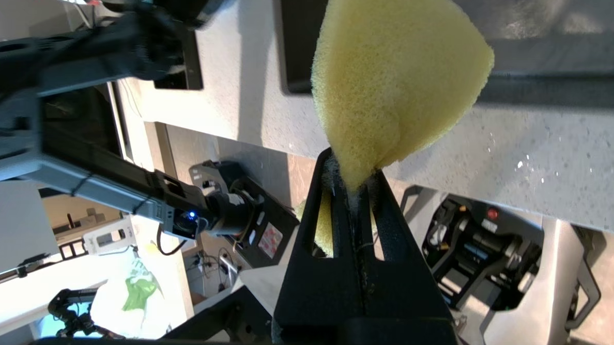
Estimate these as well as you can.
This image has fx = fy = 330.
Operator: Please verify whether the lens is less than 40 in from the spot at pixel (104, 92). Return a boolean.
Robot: false
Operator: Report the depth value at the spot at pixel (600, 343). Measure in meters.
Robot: about 1.023 m
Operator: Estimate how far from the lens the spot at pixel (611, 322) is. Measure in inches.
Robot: about 39.0 in
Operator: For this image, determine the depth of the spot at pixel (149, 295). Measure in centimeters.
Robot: about 159.5 cm
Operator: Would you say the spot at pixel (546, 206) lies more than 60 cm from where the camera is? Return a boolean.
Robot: false
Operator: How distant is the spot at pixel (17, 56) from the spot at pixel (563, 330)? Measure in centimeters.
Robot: about 128.6 cm
